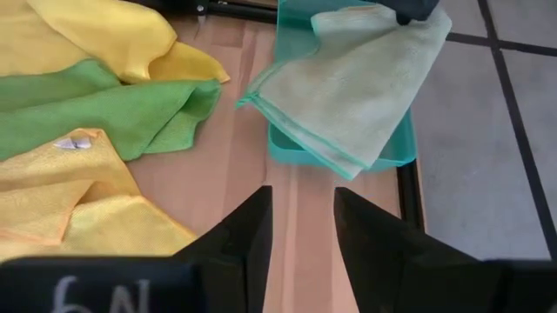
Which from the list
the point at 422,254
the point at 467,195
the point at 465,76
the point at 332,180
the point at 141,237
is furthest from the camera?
the point at 465,76

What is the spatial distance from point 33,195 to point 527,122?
84.92 inches

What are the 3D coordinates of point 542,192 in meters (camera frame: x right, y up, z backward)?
(1.382, -0.190, -1.465)

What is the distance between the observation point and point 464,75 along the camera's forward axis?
165.6 cm

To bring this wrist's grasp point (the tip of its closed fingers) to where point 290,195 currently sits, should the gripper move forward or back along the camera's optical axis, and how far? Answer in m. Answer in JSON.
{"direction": "forward", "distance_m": 0.269}

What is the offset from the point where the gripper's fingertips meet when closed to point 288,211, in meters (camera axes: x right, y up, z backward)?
(0.002, -0.054, -0.261)

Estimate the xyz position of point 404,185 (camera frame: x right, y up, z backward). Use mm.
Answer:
(177, -41, -399)

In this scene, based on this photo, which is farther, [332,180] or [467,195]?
[467,195]

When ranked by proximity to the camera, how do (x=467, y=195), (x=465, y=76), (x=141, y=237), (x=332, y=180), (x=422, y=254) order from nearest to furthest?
(x=422, y=254)
(x=141, y=237)
(x=332, y=180)
(x=467, y=195)
(x=465, y=76)

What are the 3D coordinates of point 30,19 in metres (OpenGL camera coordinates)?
(-0.351, 0.194, -0.397)

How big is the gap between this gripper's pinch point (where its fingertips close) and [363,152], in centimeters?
17.7

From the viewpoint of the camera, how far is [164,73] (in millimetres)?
395

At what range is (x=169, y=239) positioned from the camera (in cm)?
33.2

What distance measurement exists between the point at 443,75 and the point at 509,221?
852mm

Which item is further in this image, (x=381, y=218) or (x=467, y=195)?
(x=467, y=195)

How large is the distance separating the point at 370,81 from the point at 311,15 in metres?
0.226

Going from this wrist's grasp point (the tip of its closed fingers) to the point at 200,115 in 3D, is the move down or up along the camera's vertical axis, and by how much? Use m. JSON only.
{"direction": "up", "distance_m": 0.075}

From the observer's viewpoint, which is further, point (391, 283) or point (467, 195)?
point (467, 195)

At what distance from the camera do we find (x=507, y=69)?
5.656ft

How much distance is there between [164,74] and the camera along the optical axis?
0.395m

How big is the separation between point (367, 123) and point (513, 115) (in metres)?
1.849

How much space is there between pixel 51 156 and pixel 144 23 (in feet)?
0.711

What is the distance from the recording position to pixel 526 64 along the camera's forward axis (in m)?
1.762

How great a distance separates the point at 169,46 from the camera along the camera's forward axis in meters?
0.402

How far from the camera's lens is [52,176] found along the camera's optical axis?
32.5cm

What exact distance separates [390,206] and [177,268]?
0.401m

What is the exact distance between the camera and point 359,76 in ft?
0.923
